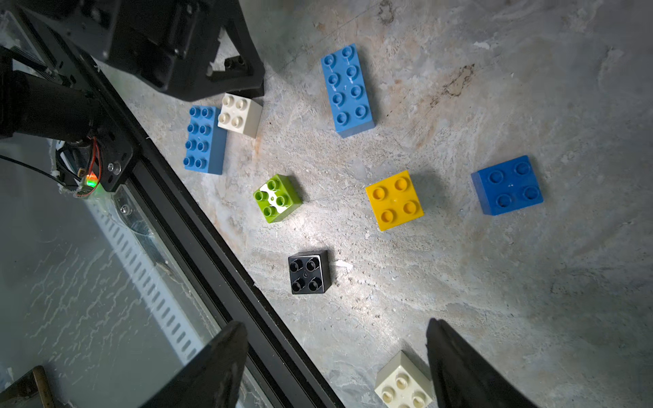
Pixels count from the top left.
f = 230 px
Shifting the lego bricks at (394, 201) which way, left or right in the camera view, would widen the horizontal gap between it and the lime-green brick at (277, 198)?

right

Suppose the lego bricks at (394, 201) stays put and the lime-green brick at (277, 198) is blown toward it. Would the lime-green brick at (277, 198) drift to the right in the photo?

yes

